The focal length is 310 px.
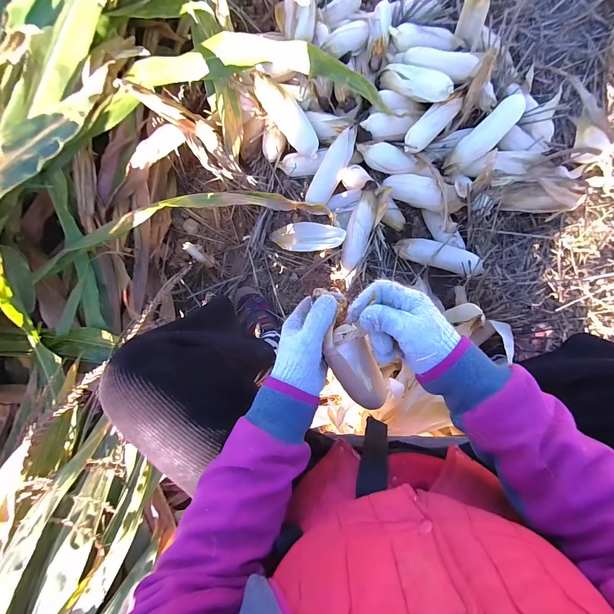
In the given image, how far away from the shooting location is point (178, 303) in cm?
81.5

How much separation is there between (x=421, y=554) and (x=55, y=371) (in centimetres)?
70.5

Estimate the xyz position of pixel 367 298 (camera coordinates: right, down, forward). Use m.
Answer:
(0.067, -0.009, 0.345)

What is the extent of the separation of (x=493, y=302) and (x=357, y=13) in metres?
0.83

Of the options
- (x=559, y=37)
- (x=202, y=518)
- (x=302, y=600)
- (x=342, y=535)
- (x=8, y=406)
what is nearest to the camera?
(x=302, y=600)

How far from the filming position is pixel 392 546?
226 millimetres

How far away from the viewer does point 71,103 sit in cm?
55.8

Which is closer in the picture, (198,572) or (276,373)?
(198,572)

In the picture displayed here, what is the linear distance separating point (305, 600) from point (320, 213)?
2.459ft

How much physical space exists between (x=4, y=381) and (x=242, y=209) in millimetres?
683

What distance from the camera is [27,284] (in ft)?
2.17

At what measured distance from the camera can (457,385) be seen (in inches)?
12.53

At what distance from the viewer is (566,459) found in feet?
0.88

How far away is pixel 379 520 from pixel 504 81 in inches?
39.84

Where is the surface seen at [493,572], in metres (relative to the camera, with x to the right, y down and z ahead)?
(0.116, 0.165, 0.193)

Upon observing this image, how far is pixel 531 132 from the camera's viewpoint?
76.7cm

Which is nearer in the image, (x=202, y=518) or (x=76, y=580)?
(x=202, y=518)

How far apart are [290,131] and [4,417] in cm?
88.9

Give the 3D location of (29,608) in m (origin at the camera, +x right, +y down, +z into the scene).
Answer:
(-0.489, 0.530, 0.546)

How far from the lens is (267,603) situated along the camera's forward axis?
0.21 metres

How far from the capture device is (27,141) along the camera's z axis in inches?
20.47

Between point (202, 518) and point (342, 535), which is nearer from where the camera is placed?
point (342, 535)

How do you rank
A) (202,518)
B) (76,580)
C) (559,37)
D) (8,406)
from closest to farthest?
(202,518)
(76,580)
(8,406)
(559,37)
